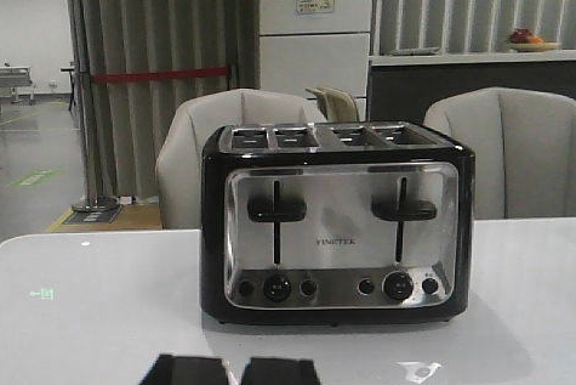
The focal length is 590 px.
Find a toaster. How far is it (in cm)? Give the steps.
Pixel: (336, 224)
Endpoints: (201, 222), (471, 222)
Span in the image = 471 - 201 = 270 px
Real span ~ 25.1 cm
Depth = focal length * real span / span in the image = 590 * 25.1 / 270 = 54.8 cm
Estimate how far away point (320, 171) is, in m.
0.540
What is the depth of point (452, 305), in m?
0.576
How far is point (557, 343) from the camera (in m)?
0.557
